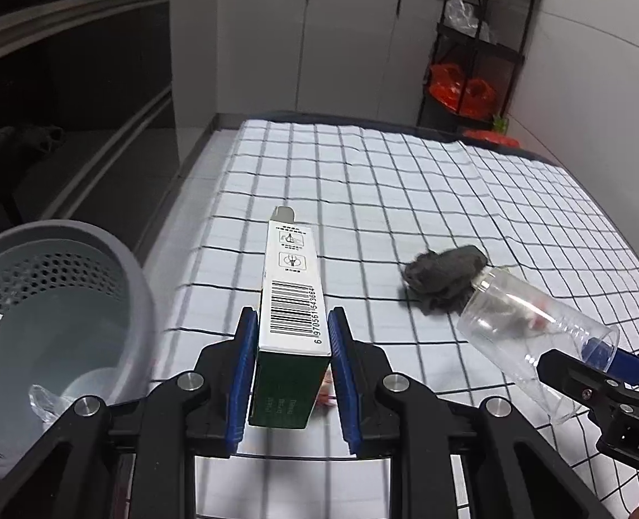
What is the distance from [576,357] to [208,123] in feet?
4.639

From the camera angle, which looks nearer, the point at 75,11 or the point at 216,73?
the point at 75,11

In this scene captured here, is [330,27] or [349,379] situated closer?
[349,379]

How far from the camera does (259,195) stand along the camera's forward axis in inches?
15.40

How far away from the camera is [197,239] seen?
0.331m

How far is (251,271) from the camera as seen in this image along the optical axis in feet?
1.014

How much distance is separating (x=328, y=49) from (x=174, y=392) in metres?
1.413

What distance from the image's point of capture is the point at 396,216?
1.307 feet

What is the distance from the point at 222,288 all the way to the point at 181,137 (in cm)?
88.6

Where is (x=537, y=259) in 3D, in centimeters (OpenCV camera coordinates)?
(28.1, 0.6, 37.8)

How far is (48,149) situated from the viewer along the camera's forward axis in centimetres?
37.2

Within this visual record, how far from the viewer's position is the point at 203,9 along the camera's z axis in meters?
0.888

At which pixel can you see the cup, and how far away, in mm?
(533, 338), 163 mm

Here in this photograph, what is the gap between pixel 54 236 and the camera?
281 millimetres

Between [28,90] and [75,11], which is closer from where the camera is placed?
[28,90]

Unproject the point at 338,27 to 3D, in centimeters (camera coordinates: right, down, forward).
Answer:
(9.2, -90.2, 111.5)

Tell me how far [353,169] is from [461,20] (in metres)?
0.924

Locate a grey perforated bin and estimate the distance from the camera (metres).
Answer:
(31, 338), 0.314 metres

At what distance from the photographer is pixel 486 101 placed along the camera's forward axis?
3.217 ft
